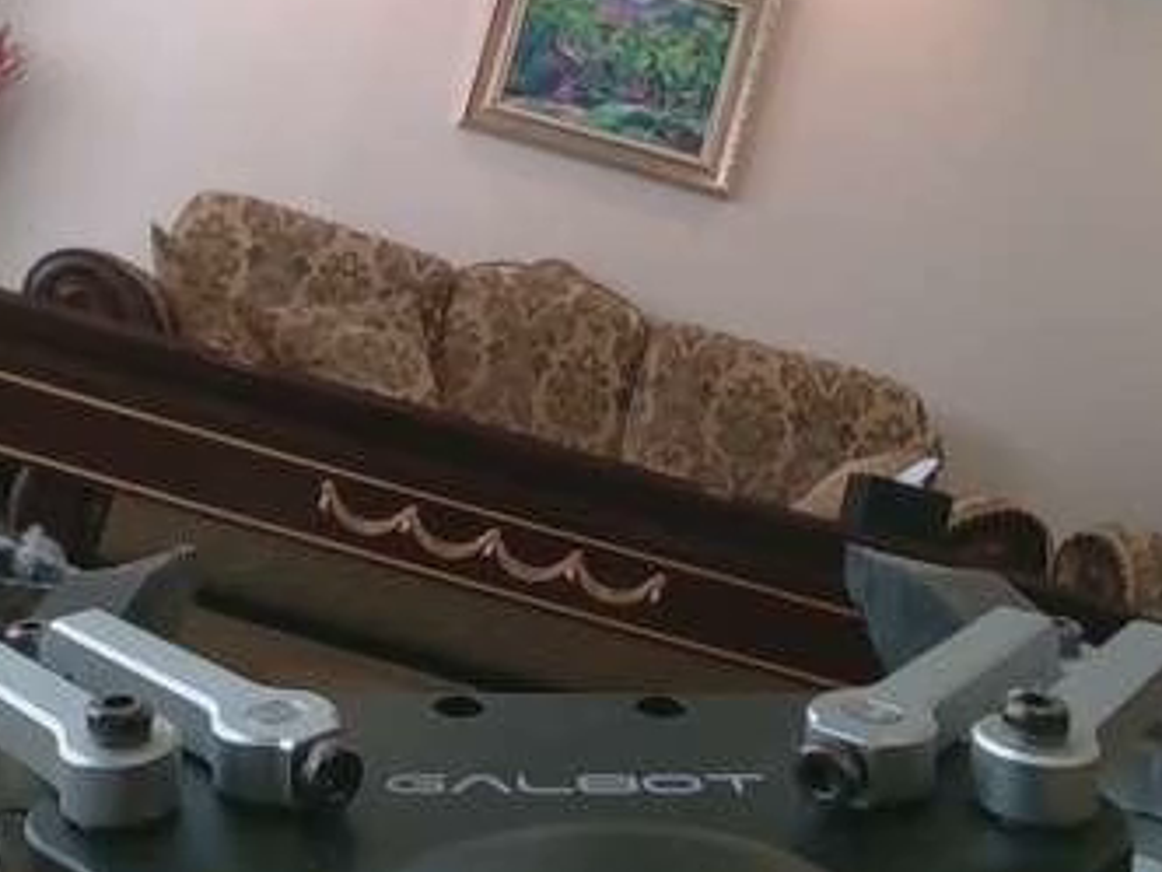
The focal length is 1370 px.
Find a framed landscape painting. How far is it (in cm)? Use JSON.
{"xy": [621, 50], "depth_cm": 394.4}
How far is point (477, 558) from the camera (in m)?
1.74
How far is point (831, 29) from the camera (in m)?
3.96
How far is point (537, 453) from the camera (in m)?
1.71
